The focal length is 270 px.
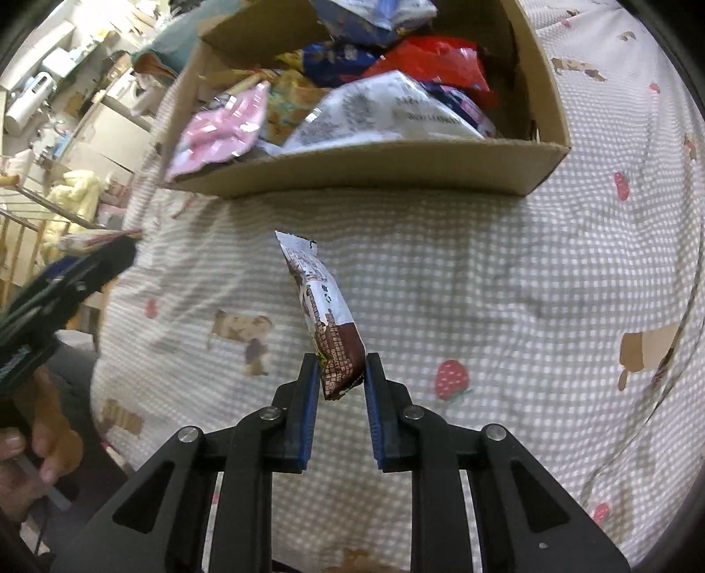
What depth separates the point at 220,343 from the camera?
208mm

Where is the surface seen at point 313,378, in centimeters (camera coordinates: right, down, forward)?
(-1.1, 3.2, 9.8)

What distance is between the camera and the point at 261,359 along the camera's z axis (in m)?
0.190

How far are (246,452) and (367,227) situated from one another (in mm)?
153

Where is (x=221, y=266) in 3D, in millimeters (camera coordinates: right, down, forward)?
(-107, -23, 225)

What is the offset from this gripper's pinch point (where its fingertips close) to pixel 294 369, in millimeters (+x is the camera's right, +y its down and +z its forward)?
(-33, 15, 48)

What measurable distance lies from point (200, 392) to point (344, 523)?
0.159 meters

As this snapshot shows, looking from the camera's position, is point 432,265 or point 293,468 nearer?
point 293,468

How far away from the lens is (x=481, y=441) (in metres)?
0.064

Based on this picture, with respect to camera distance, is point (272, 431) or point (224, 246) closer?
point (272, 431)

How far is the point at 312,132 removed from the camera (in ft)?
0.469

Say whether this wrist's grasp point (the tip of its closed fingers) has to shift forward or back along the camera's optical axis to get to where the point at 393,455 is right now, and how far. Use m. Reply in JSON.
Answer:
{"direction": "back", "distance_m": 0.065}

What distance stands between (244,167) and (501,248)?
0.571ft

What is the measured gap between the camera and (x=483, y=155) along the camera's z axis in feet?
0.345

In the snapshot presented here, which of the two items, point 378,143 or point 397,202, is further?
point 397,202

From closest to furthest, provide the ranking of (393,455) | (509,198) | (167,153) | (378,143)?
(393,455)
(378,143)
(509,198)
(167,153)

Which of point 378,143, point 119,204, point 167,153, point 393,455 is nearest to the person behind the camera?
point 393,455

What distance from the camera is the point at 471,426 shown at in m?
0.125

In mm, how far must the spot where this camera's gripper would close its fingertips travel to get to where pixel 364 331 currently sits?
40

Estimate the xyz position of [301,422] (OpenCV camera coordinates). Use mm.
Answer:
(-12, 40, 76)

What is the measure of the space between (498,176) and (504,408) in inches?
5.09

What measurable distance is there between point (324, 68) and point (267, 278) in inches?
7.31

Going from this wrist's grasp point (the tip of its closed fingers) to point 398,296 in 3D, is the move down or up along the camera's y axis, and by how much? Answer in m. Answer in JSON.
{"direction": "up", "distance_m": 0.034}

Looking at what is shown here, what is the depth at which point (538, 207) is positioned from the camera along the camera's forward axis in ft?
0.447

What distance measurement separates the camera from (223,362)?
0.663ft

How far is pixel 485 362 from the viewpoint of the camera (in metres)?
0.132

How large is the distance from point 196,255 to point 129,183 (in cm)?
247.4
